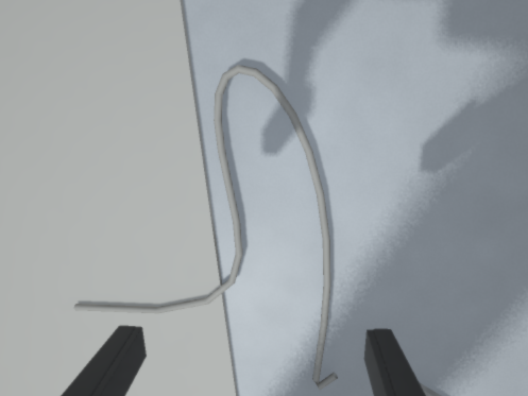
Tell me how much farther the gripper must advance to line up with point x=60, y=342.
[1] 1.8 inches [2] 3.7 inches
[2] 3.7 inches
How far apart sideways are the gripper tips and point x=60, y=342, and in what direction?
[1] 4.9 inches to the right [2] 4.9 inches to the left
[2] 4.9 inches to the left
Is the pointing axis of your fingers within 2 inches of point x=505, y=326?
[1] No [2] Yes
[1] No
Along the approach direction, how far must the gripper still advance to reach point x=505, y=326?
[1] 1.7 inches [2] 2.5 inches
[2] 2.5 inches
